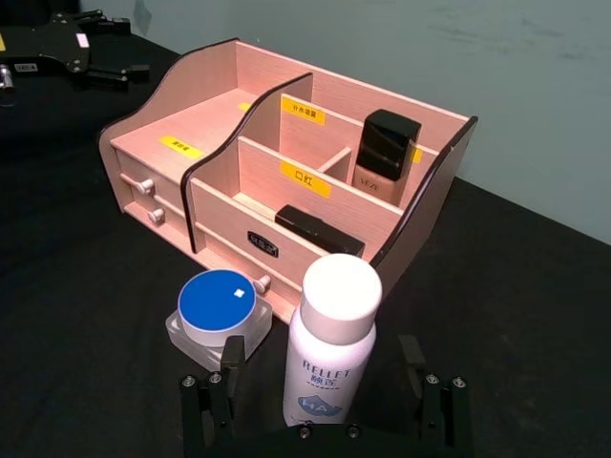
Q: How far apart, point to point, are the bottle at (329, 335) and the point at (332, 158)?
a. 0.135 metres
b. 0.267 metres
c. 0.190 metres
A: c. 0.190 metres
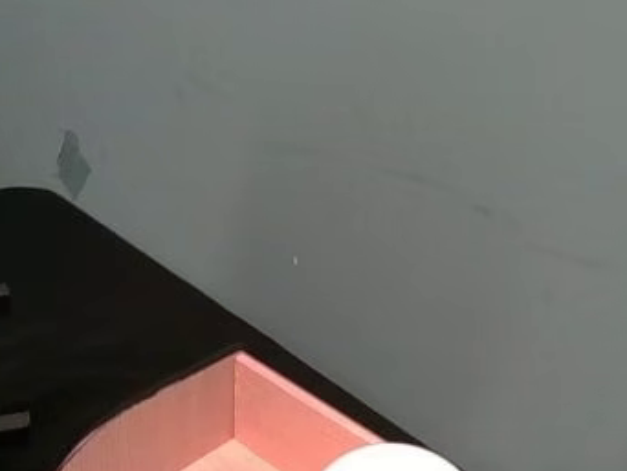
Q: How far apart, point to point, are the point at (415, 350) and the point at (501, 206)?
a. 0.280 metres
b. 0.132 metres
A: b. 0.132 metres
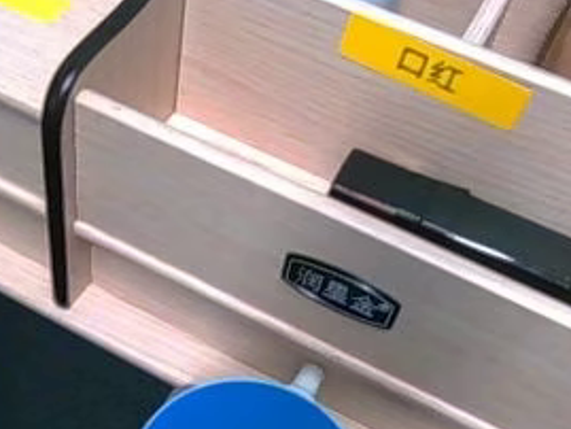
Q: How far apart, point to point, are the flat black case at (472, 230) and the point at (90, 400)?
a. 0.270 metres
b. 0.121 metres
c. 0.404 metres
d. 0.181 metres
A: b. 0.121 metres
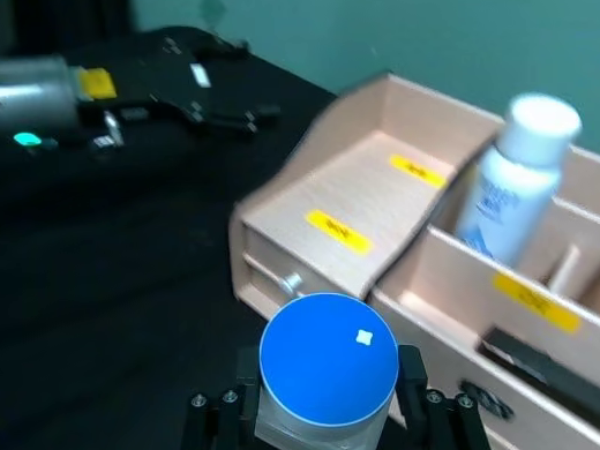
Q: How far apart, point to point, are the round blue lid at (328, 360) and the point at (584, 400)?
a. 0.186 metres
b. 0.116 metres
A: a. 0.186 metres
